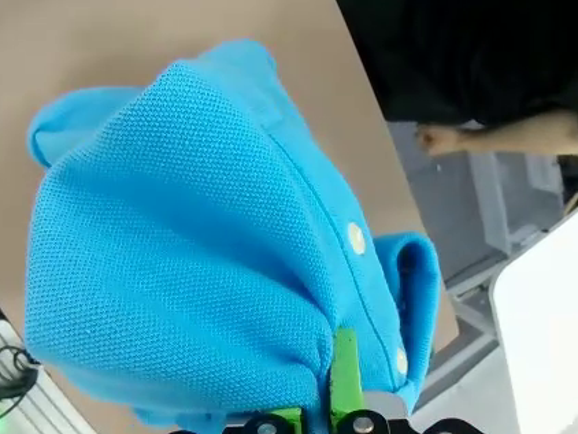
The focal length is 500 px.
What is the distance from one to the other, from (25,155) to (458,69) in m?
0.63

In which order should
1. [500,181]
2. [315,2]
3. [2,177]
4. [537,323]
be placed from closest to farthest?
1. [2,177]
2. [315,2]
3. [537,323]
4. [500,181]

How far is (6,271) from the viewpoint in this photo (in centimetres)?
57.3

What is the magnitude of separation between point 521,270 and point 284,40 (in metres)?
0.60

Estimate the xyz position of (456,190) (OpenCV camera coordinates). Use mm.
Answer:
(644, -107, 1847)

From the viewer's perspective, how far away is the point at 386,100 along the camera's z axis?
35.96 inches

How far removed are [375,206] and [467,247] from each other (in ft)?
4.32

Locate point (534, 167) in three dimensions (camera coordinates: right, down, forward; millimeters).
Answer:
(1012, -220, 1887)

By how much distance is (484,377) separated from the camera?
5.927 ft

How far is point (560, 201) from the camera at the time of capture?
6.415 ft

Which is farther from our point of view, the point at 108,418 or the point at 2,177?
the point at 108,418

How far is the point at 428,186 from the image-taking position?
1797 millimetres

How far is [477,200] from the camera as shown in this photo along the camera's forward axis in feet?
6.21

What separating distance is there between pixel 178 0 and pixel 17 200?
32.1 cm

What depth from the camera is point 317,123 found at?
68.0 centimetres

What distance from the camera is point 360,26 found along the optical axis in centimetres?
85.6

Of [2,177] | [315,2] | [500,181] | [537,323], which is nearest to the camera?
[2,177]

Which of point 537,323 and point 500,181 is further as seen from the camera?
point 500,181

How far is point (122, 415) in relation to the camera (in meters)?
0.66

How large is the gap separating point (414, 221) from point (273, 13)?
1.236 feet

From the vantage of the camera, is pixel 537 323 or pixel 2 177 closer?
pixel 2 177

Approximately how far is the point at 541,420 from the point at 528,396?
0.12 meters

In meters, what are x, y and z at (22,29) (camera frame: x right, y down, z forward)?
(-0.334, -0.236, 0.530)
